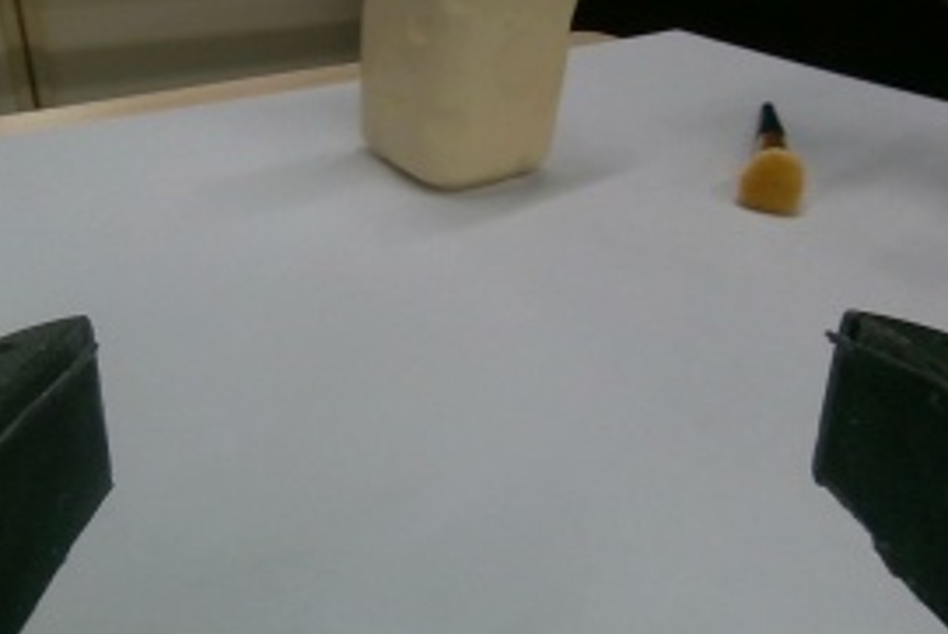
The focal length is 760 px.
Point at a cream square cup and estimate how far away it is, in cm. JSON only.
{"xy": [470, 1], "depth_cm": 31.7}
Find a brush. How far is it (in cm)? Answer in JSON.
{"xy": [774, 180], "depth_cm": 36.9}
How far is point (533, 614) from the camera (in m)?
0.18
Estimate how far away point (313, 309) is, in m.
0.28
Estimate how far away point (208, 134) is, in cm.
41.6
